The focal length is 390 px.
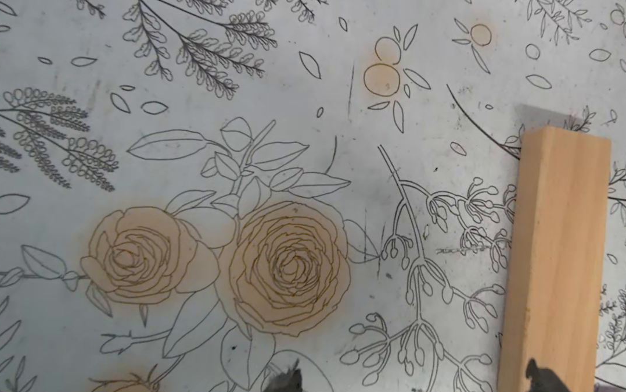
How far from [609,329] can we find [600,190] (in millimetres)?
55

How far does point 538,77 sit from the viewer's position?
0.13 m

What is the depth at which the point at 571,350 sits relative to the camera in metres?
0.12

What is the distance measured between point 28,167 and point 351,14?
3.92 inches

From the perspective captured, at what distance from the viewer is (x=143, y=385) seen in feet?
0.42

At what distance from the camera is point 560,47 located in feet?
0.43

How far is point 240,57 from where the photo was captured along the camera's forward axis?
0.13 meters

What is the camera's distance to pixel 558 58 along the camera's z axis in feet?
0.43

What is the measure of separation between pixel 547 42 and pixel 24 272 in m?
0.18

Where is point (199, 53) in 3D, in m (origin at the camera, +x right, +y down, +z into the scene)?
(-0.033, -0.041, 0.127)

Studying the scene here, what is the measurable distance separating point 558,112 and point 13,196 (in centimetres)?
17.3

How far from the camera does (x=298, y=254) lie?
5.06 inches

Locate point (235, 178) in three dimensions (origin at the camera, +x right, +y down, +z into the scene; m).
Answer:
(-0.022, -0.005, 0.128)

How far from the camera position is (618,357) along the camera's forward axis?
133 mm

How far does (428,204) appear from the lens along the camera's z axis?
0.13 m

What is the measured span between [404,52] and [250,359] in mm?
104

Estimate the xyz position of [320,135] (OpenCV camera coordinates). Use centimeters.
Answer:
(0.3, -1.9, 12.9)

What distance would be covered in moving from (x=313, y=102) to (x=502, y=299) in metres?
0.09
